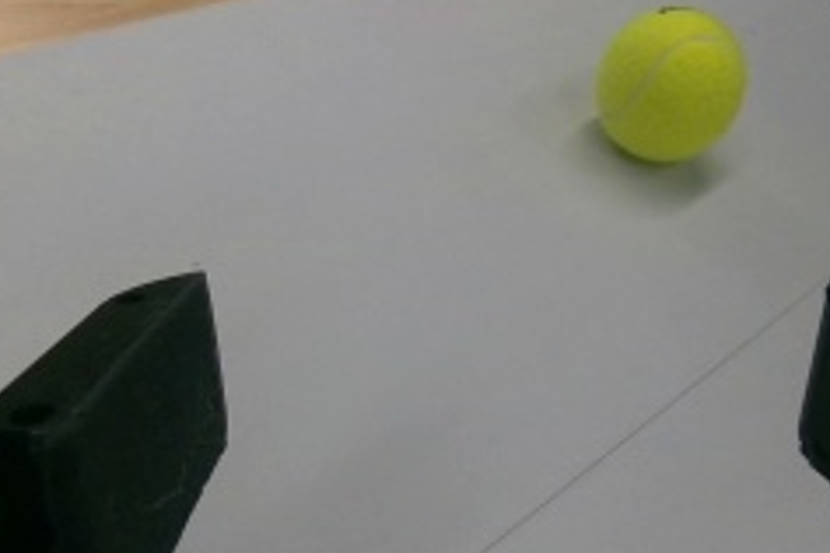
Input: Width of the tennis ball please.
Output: About 6.3 centimetres.
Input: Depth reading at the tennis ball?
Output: About 32.0 centimetres.
